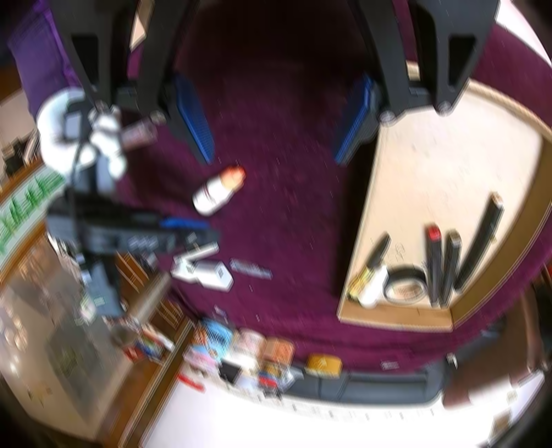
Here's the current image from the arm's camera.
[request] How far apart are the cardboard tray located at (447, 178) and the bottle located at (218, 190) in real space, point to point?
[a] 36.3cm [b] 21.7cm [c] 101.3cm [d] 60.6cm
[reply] b
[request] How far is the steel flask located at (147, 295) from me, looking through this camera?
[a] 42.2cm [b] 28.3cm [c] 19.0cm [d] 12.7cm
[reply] a
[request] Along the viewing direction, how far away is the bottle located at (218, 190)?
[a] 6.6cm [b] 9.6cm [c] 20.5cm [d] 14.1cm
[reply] c
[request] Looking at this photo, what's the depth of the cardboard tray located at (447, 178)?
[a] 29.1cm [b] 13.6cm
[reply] b
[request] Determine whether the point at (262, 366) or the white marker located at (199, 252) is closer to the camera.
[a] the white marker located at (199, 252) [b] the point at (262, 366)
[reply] a
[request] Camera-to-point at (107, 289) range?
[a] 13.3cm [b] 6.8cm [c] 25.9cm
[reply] a
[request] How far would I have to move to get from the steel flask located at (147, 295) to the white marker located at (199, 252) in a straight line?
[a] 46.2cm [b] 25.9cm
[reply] b
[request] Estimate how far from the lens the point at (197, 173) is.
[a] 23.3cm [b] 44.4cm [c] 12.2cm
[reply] a
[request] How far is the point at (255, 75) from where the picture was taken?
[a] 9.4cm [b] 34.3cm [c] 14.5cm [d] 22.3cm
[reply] c
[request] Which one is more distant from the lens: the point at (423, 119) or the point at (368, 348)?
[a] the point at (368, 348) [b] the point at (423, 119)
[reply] a
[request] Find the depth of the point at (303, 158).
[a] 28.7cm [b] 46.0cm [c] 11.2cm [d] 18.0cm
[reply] d
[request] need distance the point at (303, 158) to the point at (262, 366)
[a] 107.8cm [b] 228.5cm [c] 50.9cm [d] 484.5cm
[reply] c
